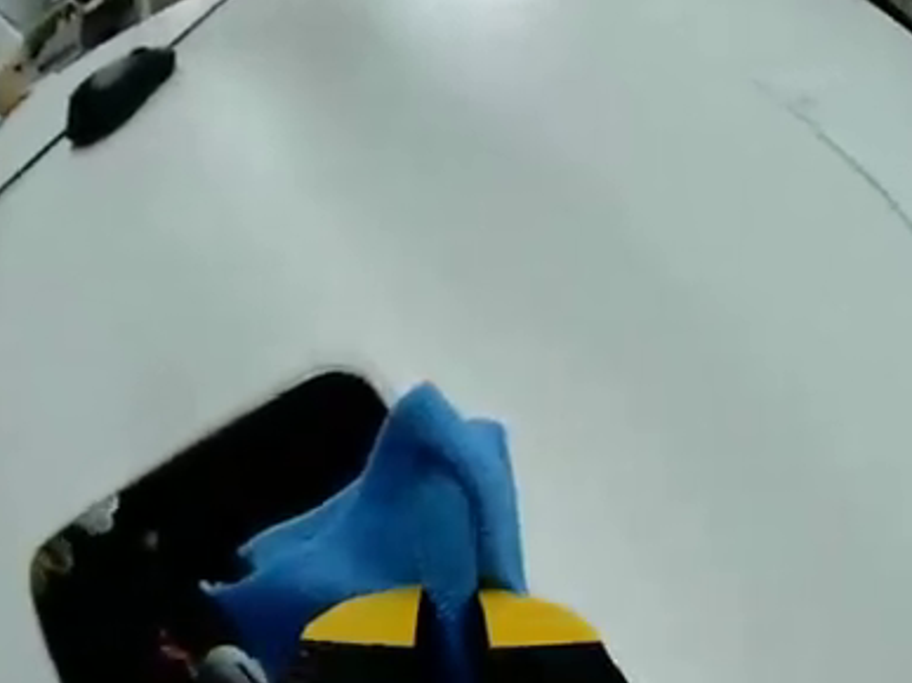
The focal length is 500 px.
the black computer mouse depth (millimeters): 249
